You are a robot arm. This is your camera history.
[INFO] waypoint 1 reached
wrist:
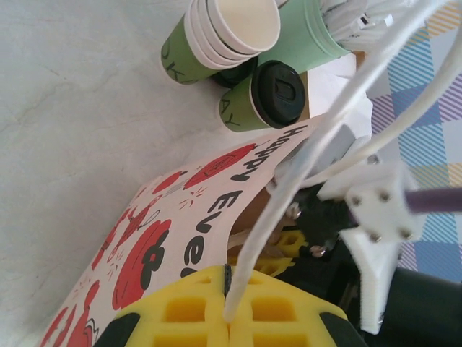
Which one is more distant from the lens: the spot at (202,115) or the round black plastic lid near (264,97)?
the spot at (202,115)

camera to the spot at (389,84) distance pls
25.7 inches

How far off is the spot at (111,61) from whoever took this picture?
13.8 inches

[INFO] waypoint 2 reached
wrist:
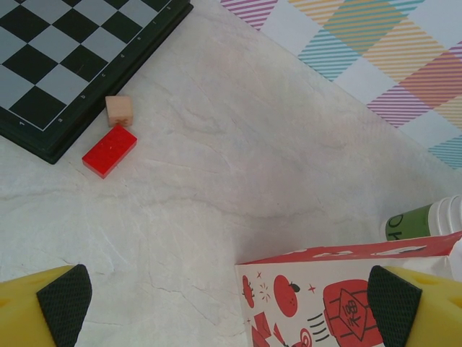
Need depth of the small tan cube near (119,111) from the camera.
13.9 inches

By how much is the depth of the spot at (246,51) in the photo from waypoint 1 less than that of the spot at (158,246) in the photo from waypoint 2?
2.5 inches

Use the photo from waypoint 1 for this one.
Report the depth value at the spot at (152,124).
14.9 inches

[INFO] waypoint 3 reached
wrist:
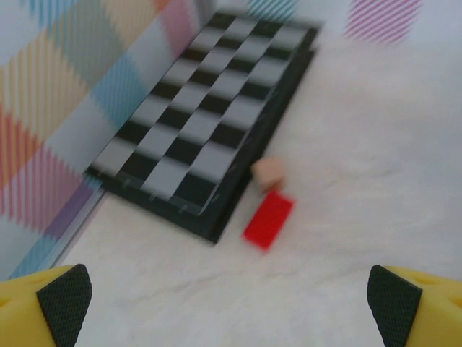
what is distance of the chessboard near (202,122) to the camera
14.1 inches

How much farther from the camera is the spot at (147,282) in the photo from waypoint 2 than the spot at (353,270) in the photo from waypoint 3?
1.8 inches

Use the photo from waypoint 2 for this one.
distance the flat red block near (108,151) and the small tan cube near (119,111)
2.1 inches

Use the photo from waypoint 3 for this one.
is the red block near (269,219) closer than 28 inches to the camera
yes

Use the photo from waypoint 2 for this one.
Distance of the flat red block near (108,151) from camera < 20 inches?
yes

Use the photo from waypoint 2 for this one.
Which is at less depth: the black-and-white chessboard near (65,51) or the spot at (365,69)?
the black-and-white chessboard near (65,51)

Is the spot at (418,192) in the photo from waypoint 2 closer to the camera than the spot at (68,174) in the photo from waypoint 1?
no

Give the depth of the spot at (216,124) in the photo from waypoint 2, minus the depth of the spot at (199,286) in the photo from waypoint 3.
5.4 inches

